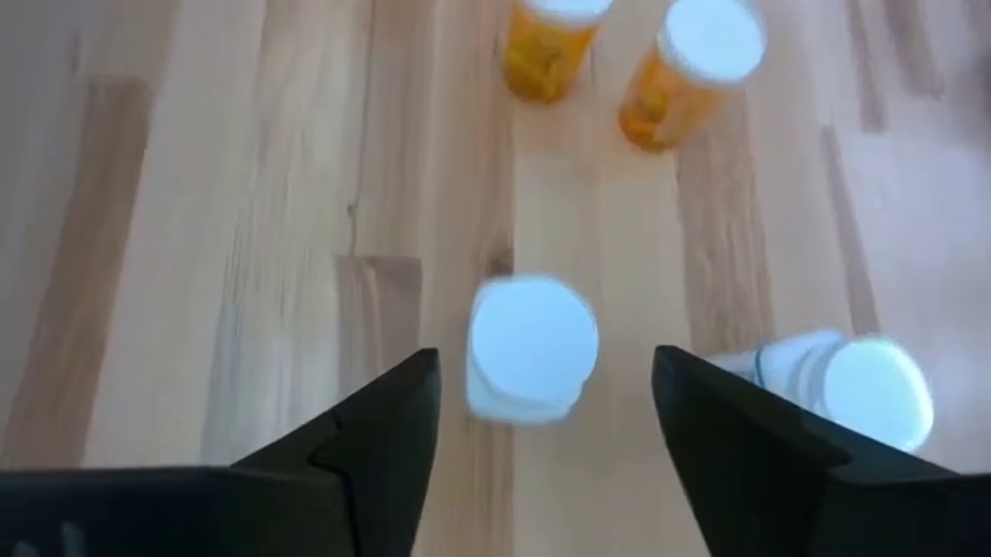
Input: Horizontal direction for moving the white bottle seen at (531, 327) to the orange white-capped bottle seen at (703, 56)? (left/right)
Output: Right
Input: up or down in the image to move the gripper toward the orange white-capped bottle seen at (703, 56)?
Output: Up
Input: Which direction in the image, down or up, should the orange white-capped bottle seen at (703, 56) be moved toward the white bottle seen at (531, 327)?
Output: Down
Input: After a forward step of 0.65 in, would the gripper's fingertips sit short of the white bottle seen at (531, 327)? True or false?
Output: True
